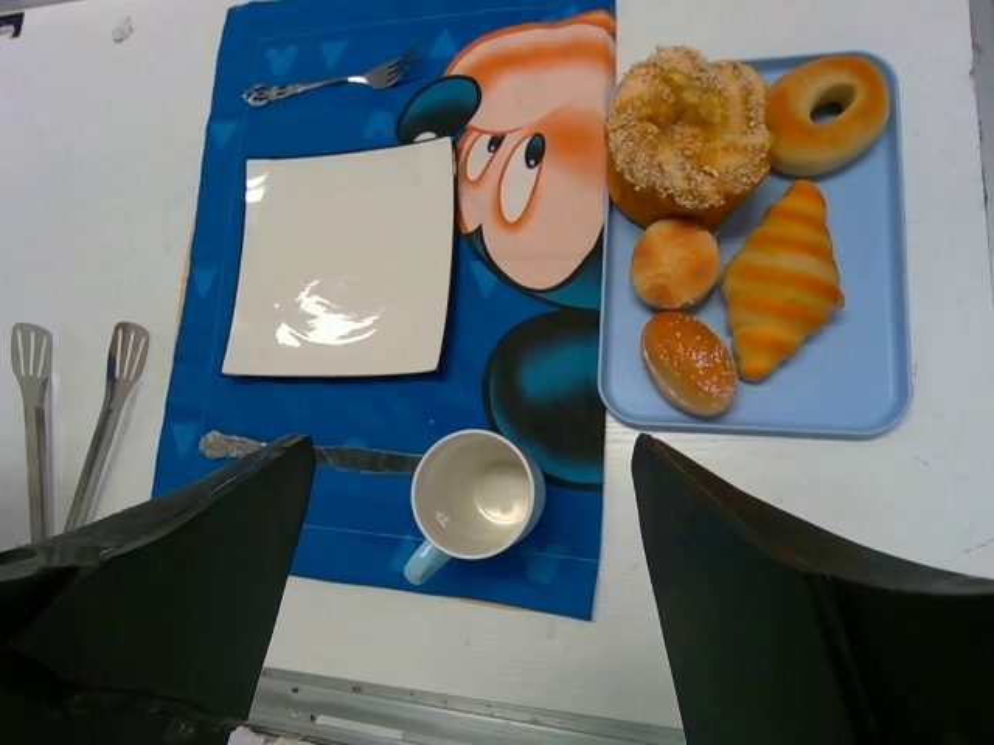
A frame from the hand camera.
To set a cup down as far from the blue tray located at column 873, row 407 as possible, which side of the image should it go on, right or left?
Left.

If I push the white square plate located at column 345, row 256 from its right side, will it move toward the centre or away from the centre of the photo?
Away from the centre.

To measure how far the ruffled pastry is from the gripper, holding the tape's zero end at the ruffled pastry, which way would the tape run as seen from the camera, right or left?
Left.

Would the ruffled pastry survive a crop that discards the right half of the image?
No.

